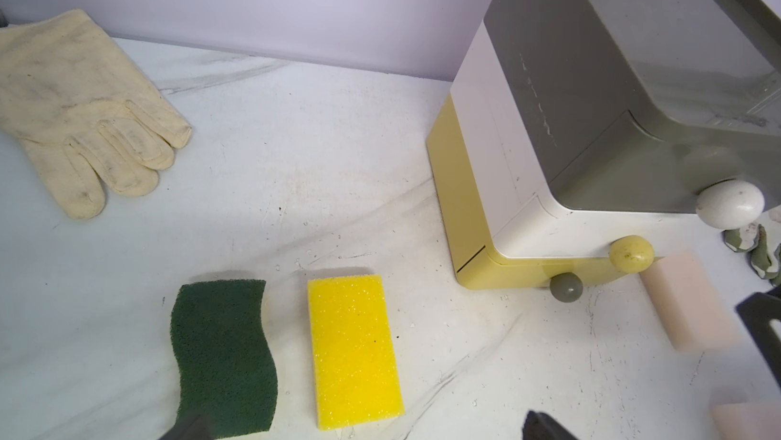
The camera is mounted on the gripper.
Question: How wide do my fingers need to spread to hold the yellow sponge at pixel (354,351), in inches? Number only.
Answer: 2.7

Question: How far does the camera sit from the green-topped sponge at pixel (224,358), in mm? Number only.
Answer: 245

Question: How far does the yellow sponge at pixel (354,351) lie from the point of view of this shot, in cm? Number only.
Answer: 27.1

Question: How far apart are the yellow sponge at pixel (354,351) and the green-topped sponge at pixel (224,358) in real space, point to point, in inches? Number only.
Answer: 3.9

